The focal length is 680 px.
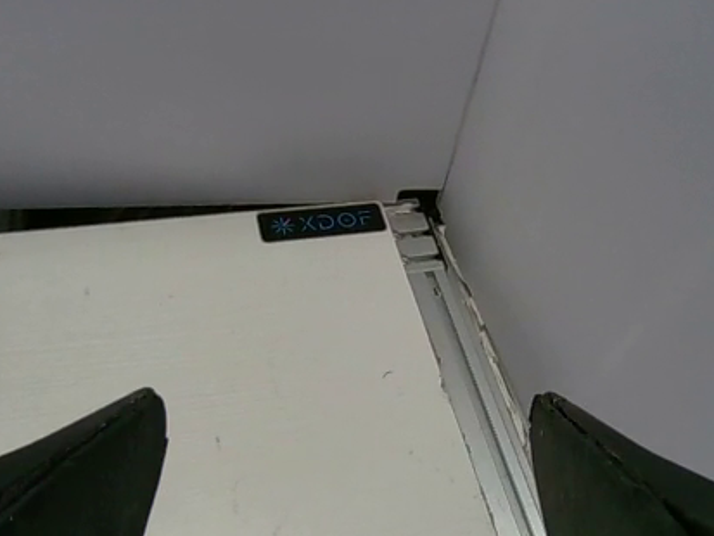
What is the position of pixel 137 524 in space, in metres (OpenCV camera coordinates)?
(-0.043, 0.050, 0.129)

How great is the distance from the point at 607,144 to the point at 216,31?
0.895 ft

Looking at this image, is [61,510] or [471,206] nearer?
[61,510]

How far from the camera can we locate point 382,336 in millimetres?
532

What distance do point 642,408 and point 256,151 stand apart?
1.175 ft

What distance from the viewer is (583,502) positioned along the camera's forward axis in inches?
4.29

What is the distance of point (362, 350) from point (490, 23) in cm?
26.1

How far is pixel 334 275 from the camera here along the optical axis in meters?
0.56

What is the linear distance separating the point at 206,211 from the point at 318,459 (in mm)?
260

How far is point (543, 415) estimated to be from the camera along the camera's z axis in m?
0.14

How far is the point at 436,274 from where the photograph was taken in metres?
0.60

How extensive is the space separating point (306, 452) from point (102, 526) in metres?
0.36

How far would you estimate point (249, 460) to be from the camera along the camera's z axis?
0.46 m

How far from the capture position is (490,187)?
553mm

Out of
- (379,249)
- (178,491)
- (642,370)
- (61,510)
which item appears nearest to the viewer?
(61,510)

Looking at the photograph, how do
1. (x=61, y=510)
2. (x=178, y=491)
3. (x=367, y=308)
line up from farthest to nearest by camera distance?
(x=367, y=308) → (x=178, y=491) → (x=61, y=510)

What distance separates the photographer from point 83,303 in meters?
0.52

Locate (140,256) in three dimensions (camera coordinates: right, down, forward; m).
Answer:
(-0.174, -0.008, 0.554)

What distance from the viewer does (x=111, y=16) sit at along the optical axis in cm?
46.3

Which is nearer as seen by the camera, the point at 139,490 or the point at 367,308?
the point at 139,490

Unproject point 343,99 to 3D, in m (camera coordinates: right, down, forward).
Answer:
(-0.010, -0.131, 0.545)

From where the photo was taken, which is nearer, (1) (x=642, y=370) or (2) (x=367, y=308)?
(1) (x=642, y=370)

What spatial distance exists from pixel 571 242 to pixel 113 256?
353mm
